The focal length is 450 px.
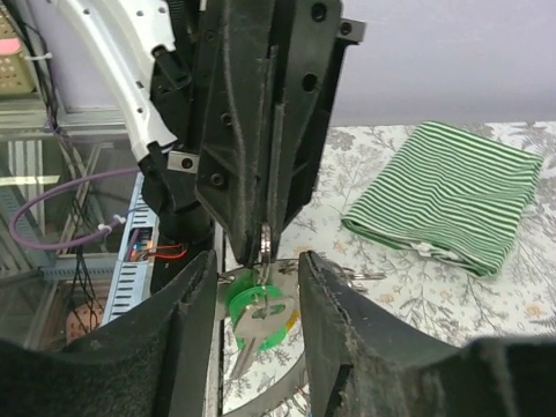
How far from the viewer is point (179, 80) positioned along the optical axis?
326 mm

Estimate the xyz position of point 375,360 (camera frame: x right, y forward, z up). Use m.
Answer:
(0.014, 0.064, -0.021)

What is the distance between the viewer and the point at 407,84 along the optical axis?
78.9 cm

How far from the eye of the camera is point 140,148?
459mm

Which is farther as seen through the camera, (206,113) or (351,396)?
(206,113)

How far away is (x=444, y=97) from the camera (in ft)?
2.660

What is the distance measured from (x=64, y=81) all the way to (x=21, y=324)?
0.432m

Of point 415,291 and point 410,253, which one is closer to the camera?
point 415,291

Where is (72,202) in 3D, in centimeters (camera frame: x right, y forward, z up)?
(-28.8, 62.1, 0.8)

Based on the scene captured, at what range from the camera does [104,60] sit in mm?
444

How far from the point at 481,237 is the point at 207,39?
472 millimetres

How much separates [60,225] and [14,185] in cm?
12.7

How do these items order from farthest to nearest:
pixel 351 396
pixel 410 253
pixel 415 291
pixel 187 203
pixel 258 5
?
pixel 410 253 > pixel 415 291 > pixel 187 203 > pixel 258 5 > pixel 351 396

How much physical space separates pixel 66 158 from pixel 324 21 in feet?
1.994

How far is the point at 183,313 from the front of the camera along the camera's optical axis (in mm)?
92

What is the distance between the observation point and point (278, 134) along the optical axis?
0.612 feet

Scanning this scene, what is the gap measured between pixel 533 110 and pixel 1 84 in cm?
97.7

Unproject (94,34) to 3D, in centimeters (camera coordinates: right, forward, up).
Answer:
(-18.1, 43.5, 17.2)

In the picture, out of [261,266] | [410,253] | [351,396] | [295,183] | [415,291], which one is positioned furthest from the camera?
[410,253]

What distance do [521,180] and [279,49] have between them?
56.1 cm

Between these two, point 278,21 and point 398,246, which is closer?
point 278,21

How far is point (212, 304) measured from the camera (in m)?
0.134

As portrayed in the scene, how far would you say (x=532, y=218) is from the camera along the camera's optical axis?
2.009ft
